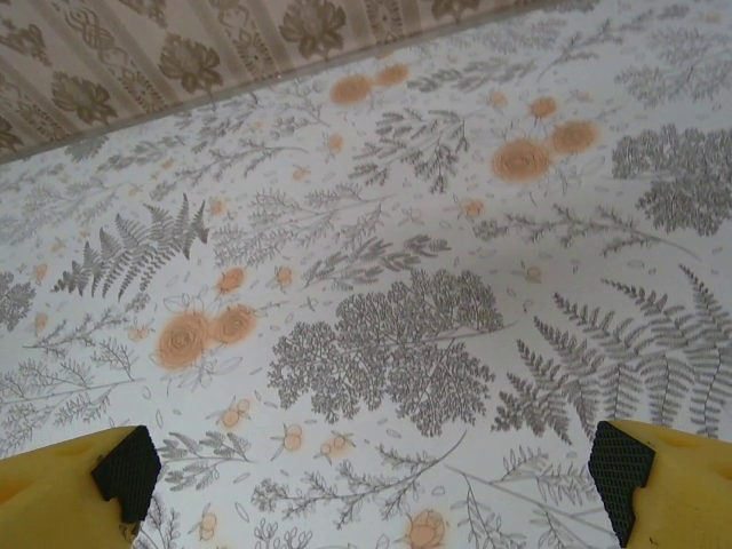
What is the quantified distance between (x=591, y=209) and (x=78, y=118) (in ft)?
1.842

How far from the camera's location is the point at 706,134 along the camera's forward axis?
0.977 ft

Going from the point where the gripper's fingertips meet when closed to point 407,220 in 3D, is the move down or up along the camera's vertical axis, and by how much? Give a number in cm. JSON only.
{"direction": "up", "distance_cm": 7.5}

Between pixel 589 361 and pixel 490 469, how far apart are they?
8.2 cm

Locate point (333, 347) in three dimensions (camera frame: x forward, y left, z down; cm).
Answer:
(29.6, 2.4, 4.8)

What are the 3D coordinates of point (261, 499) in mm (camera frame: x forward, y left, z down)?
(261, 64, 133)

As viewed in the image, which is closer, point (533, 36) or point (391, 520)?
point (391, 520)

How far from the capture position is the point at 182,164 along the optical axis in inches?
17.05

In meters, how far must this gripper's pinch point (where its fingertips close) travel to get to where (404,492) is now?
0.172

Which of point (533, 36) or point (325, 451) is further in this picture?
point (533, 36)

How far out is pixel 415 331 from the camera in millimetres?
286

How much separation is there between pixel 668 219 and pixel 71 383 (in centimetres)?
43.8

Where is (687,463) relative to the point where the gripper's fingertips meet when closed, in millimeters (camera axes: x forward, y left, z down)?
(-24, -49, -6)

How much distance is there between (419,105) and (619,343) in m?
0.248

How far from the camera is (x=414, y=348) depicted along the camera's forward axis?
0.281m

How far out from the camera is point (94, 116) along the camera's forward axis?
523mm

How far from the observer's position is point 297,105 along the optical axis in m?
0.429

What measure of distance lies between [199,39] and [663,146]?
16.97 inches

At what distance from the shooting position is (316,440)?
26.9 cm

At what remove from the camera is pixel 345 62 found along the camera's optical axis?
444 millimetres

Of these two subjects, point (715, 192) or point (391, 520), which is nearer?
point (391, 520)

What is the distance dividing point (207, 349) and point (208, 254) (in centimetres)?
8.5

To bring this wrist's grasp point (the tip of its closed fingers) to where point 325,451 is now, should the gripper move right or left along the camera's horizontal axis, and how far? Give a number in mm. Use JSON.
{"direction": "left", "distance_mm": 27}

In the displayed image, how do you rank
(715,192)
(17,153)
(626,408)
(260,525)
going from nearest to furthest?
(626,408), (260,525), (715,192), (17,153)

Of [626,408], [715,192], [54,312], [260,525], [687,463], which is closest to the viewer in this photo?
[687,463]

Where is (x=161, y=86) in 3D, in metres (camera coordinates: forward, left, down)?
(0.493, 0.231, -0.209)

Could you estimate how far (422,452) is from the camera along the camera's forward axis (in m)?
0.250
